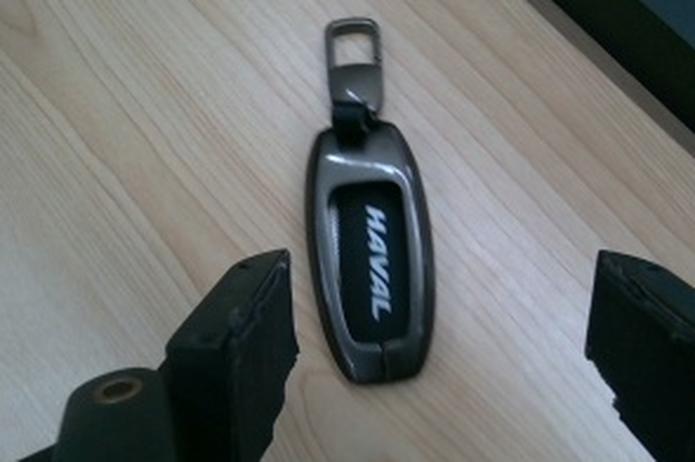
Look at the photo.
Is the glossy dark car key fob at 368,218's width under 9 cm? yes
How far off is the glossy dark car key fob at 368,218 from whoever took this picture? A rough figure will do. ~17 cm
